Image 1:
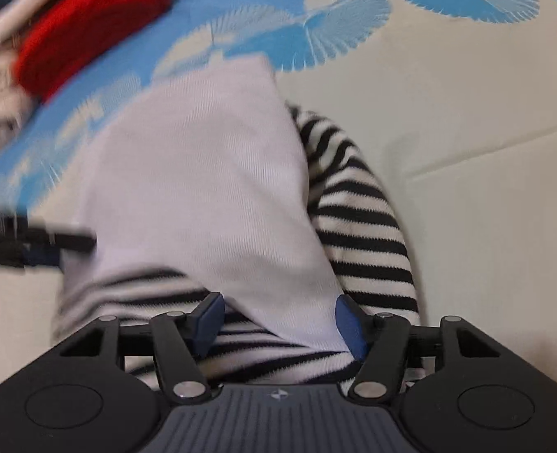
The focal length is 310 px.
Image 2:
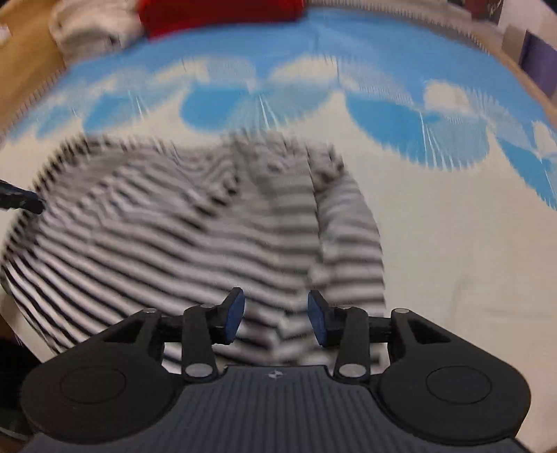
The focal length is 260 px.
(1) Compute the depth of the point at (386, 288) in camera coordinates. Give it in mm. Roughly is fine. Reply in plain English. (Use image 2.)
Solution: The depth at the point at (386, 288) is 224 millimetres.
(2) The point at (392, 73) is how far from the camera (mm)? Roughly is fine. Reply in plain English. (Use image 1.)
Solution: The distance between the lens and the point at (392, 73) is 274 millimetres.
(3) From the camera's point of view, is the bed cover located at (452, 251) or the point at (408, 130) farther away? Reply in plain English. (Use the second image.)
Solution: Between the point at (408, 130) and the bed cover located at (452, 251), the greater distance from the camera belongs to the point at (408, 130).
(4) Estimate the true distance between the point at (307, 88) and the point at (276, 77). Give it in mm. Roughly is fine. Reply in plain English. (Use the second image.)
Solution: A straight line from the point at (307, 88) to the point at (276, 77) would be 78 millimetres long.
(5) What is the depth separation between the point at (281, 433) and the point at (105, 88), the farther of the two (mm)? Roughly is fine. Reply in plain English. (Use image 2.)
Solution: From the camera, the point at (105, 88) is more distant than the point at (281, 433) by 497 millimetres.
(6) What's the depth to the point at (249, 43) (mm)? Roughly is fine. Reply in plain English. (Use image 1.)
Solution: The range from the camera to the point at (249, 43) is 409 millimetres.
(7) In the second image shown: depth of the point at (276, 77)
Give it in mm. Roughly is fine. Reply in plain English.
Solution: Looking through the camera, the point at (276, 77) is about 437 millimetres away.
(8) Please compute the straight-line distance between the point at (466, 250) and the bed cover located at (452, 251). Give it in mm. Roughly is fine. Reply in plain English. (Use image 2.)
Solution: The distance of the point at (466, 250) from the bed cover located at (452, 251) is about 21 millimetres.
